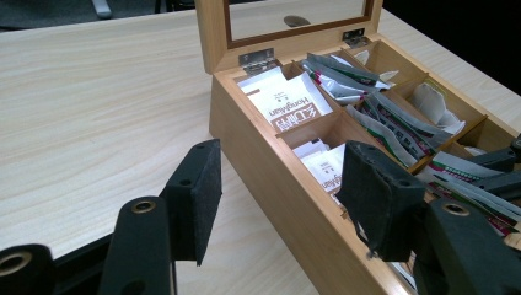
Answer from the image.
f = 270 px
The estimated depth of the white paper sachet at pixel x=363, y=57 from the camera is 30.0 centimetres.
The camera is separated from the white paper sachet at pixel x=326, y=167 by 21.2 centimetres.
